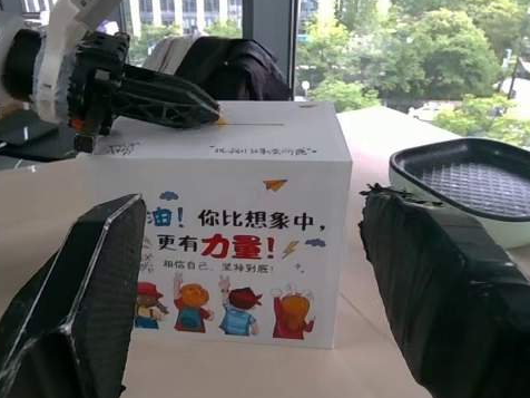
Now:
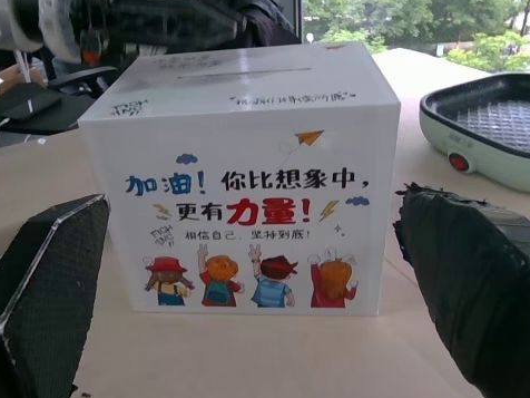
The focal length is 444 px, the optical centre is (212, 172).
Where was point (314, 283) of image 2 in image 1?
[276, 315]
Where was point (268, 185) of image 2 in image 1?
[239, 223]
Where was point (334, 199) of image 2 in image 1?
[295, 239]
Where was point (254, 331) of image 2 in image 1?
[220, 356]
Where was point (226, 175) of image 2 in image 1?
[202, 212]
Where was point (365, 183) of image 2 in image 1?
[322, 227]
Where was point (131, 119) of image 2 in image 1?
[124, 158]
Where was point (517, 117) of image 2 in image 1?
[475, 178]
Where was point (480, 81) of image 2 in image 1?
[446, 143]
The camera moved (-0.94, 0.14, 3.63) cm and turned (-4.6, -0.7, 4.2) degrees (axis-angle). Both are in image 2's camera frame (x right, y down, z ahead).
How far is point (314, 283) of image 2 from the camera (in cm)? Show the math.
Same point in image 1: (276, 315)
Lens distortion: small
Corrected for the turn = (276, 315) rotated by (4.6, 0.7, -4.2) degrees = (289, 272)
Parallax in x = 289 - 314 = -25 px
Pixels from centre = 289 - 212 = 77 px
Depth = (focal length * move right - pixels from centre * move ahead) / parallax = (444 * (-0.94) - 77 * 3.63) / (-25) = (-417.36 - 279.51) / (-25) = -696.87 / (-25) = 27.9 cm
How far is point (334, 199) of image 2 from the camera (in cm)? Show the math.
Same point in image 1: (295, 239)
Lens distortion: small
Corrected for the turn = (295, 239) rotated by (4.6, 0.7, -4.2) degrees = (303, 197)
Parallax in x = 303 - 334 = -31 px
Pixels from centre = 303 - 212 = 91 px
Depth = (focal length * move right - pixels from centre * move ahead) / parallax = (444 * (-0.94) - 91 * 3.63) / (-31) = (-417.36 - 330.33) / (-31) = -747.69 / (-31) = 24.1 cm
